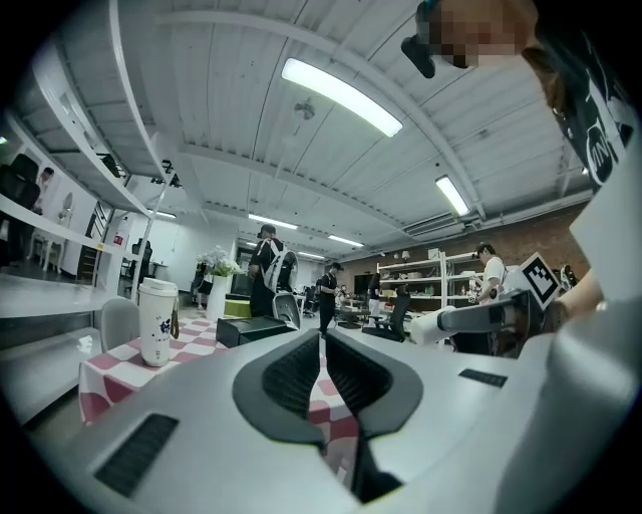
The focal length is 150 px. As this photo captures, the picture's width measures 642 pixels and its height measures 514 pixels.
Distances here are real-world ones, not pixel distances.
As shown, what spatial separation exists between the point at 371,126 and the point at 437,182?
3.867 feet

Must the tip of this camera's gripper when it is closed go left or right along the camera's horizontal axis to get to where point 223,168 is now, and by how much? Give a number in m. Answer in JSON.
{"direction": "left", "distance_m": 1.804}

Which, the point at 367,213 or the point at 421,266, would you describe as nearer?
the point at 367,213

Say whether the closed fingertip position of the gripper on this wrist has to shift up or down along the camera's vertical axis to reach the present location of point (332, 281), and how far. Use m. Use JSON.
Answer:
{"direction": "down", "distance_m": 0.445}

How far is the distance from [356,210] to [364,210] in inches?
8.34

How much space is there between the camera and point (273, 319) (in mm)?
645

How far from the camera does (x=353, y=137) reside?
1658mm

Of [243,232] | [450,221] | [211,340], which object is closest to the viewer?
[211,340]

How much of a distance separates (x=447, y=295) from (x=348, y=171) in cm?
352.9

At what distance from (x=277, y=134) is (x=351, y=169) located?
124.3cm

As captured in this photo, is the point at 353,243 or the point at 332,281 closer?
the point at 332,281

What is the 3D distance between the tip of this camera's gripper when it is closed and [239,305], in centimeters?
199.4

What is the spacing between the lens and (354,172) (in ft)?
7.51

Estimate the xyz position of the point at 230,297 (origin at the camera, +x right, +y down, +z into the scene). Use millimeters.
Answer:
(-1301, 592, 1945)

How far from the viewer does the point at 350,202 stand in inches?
115.68

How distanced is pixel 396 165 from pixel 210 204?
4.33 metres

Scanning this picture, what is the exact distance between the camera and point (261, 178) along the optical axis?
256.1 cm

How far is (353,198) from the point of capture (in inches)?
118.10

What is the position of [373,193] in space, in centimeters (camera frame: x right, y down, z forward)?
(103.1, -124.2, 276.2)

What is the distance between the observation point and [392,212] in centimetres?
333.3

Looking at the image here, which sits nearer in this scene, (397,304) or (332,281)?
(397,304)

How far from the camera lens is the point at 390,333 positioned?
6.405 feet

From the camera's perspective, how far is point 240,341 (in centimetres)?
40.0

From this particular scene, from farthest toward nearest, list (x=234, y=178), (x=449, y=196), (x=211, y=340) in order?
(x=234, y=178)
(x=449, y=196)
(x=211, y=340)

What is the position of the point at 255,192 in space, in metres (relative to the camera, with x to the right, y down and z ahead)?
(-1.427, -1.395, 2.998)

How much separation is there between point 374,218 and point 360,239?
1604 millimetres

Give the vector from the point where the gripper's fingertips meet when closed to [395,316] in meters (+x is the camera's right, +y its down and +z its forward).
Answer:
(1.090, 0.836, 1.906)
